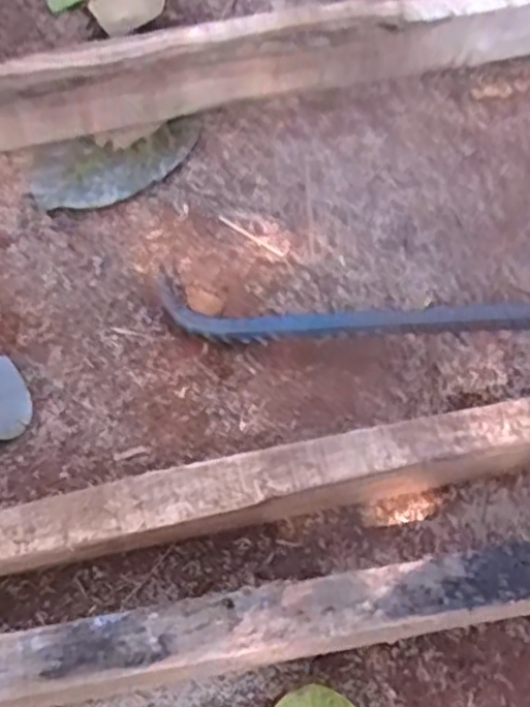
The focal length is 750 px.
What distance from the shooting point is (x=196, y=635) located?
42.9 centimetres

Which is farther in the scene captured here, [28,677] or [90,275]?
[90,275]

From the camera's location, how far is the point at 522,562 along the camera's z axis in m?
0.476

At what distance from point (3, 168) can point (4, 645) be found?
0.421m

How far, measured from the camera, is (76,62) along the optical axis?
655 millimetres

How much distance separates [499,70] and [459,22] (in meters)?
0.077

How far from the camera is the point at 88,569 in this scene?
0.512 m

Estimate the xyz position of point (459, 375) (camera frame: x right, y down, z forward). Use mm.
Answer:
(152, 22, 626)

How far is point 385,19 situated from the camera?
0.718 metres

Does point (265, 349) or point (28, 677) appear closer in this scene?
point (28, 677)

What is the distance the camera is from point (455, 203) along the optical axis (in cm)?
70.4

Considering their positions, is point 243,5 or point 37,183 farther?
point 243,5

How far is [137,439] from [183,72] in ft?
1.030

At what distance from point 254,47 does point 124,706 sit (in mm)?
540

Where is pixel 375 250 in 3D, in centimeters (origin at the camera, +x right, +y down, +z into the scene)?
(9.0, -8.0, 67.3)

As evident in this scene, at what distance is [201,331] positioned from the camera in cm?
60.8

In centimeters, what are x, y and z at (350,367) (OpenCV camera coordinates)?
(6.6, 1.4, 61.5)

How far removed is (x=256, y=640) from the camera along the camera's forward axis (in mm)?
432

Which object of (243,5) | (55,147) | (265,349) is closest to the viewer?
(265,349)

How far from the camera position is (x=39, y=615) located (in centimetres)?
48.9

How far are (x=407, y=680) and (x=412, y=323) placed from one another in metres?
0.259

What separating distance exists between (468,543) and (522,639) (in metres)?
0.076

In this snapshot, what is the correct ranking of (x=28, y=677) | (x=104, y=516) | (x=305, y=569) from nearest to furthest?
1. (x=28, y=677)
2. (x=104, y=516)
3. (x=305, y=569)
